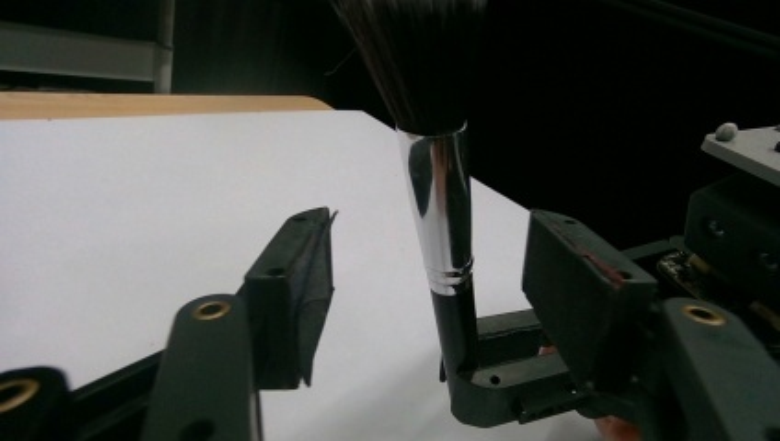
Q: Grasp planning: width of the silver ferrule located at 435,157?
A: 13 mm
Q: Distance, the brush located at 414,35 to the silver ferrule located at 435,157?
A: 23 mm
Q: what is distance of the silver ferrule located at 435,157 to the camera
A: 82 mm
